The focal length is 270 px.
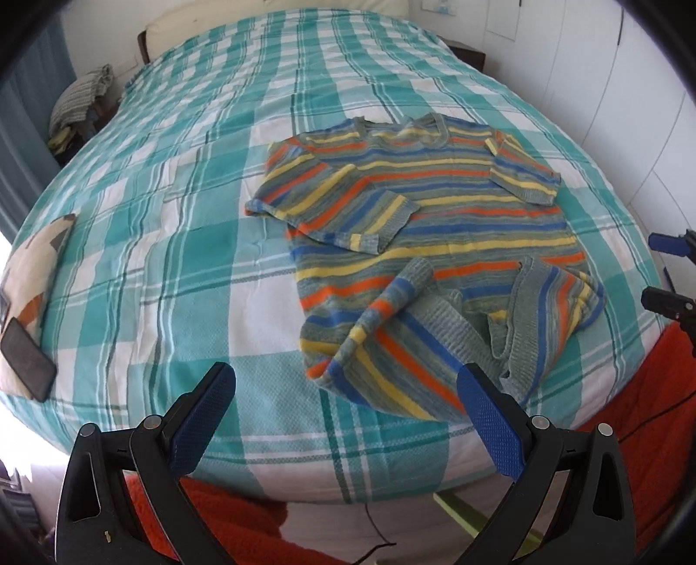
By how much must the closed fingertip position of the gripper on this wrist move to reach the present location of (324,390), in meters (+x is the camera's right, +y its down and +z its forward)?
(-0.014, 0.039, 0.051)

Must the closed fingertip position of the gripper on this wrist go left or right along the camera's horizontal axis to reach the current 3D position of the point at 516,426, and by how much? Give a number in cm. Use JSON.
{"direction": "right", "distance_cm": 5.2}

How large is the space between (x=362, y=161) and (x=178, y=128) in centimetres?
41.8

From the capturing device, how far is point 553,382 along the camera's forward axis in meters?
0.169

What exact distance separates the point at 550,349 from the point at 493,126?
0.371 meters

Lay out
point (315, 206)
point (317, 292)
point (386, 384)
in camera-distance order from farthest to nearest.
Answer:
1. point (315, 206)
2. point (317, 292)
3. point (386, 384)

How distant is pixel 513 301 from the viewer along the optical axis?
197 millimetres

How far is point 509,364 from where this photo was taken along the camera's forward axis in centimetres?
17.5

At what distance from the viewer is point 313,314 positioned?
0.204 metres

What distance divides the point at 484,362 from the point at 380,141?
284 millimetres

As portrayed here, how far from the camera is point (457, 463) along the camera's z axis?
0.559 feet

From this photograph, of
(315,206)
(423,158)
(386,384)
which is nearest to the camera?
(386,384)

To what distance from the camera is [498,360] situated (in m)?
0.179

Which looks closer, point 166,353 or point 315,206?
point 166,353

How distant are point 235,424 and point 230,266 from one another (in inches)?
5.39

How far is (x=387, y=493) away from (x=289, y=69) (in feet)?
2.839

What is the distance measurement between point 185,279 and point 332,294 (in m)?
0.143

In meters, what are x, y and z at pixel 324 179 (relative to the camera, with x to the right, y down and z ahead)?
(-0.021, -0.115, 0.267)

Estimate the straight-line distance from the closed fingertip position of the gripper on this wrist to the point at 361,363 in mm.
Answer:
57

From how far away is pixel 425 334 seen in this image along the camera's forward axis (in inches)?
7.44

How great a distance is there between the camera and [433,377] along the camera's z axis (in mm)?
179

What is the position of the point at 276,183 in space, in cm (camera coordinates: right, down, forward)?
(-7.5, -11.5, 27.1)

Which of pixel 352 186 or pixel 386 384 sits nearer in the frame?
pixel 386 384

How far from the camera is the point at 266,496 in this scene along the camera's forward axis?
0.557 ft

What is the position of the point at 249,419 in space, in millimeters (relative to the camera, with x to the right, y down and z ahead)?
(-71, 98, 175)

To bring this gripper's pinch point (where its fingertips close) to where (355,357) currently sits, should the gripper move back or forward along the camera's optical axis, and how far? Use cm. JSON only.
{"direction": "forward", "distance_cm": 5.3}

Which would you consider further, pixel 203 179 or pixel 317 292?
pixel 203 179
